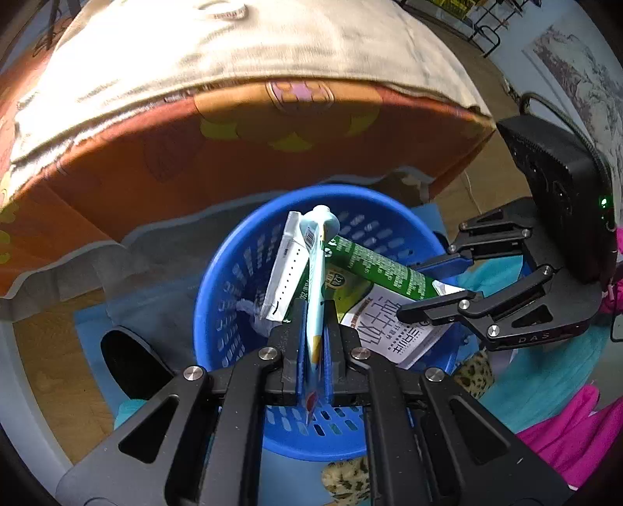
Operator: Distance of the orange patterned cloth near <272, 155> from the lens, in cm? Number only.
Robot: 23
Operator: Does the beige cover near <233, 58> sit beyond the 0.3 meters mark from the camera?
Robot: Nope
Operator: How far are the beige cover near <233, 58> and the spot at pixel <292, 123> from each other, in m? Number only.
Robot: 0.08
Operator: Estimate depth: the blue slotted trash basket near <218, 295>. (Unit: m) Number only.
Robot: 0.18
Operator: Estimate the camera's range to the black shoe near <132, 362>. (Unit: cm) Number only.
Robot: 30
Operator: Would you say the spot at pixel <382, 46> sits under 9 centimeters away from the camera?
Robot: Nope
